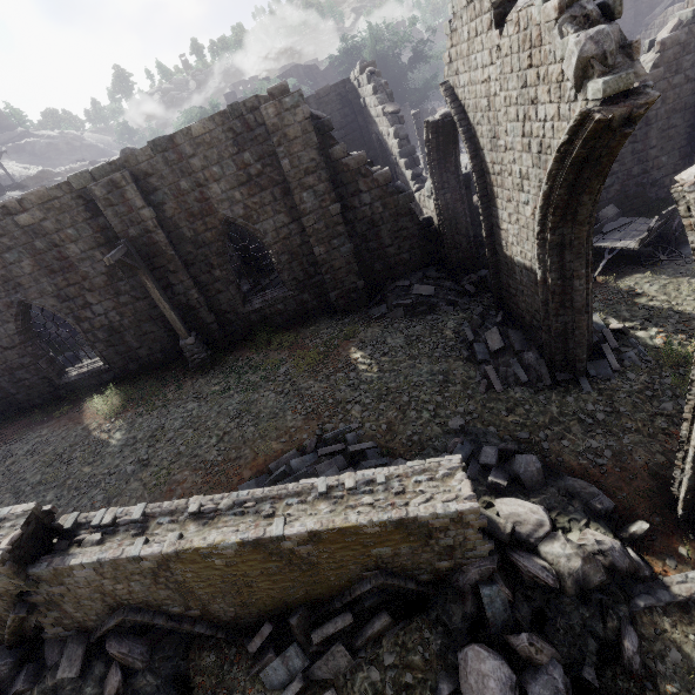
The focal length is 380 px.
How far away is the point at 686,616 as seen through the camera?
5533mm

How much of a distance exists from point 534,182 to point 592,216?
118 centimetres

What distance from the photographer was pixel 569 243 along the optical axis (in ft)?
22.4

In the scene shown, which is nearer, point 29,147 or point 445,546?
point 445,546

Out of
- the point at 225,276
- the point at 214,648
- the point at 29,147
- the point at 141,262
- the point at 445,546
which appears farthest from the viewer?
the point at 29,147

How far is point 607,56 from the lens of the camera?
460 cm

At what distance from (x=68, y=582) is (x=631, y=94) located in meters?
10.2

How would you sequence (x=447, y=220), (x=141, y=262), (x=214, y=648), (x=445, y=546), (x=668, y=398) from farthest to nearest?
(x=447, y=220), (x=141, y=262), (x=668, y=398), (x=214, y=648), (x=445, y=546)

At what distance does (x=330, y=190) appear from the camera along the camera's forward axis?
12.0 metres

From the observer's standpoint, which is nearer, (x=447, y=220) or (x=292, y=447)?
(x=292, y=447)

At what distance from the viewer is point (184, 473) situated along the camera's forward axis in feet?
30.5

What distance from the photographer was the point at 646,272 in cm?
1097

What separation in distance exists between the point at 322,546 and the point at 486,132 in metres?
8.49

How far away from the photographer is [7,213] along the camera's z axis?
11.2 meters

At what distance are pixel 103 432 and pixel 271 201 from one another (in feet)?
29.4

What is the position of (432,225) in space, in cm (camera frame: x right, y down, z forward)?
(311, -447, 1359)

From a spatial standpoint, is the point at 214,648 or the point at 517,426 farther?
the point at 517,426

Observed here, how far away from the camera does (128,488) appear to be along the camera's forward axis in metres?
9.35

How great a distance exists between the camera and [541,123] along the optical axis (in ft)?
19.8

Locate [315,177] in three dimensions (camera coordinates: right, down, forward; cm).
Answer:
(-102, -537, 1171)

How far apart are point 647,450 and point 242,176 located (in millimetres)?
12407

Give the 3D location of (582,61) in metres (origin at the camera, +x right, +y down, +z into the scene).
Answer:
(3.05, -3.71, 4.73)

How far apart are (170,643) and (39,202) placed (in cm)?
1219
